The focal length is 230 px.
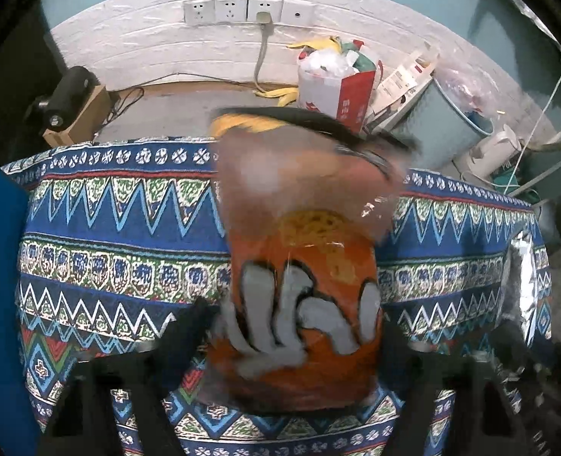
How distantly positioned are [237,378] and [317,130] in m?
0.099

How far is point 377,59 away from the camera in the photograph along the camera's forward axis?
43.0cm

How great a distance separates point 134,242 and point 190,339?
87mm

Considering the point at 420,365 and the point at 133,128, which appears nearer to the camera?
the point at 420,365

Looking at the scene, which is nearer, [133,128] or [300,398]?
[300,398]

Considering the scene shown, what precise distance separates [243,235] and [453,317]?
0.648 feet

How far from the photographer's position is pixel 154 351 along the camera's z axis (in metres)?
0.065

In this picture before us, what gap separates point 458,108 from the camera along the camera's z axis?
0.401 metres

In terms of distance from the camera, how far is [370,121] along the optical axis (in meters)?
0.617

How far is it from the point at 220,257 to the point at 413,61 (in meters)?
0.708

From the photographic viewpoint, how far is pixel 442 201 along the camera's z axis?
16.1 centimetres

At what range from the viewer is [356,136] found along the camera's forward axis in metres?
0.083

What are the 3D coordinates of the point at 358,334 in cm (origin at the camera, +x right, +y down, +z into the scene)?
(2.8, 3.8, 7.3)

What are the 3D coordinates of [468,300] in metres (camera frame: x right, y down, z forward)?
(0.175, 0.066, 0.157)

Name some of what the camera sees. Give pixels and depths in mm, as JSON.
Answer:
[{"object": "patterned tablecloth", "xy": [113, 223], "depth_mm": 128}, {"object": "orange snack bag", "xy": [303, 269], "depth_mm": 71}]

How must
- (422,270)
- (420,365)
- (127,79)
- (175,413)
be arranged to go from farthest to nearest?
1. (127,79)
2. (422,270)
3. (175,413)
4. (420,365)

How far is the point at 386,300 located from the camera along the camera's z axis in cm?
14.9

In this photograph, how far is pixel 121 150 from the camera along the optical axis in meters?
0.132
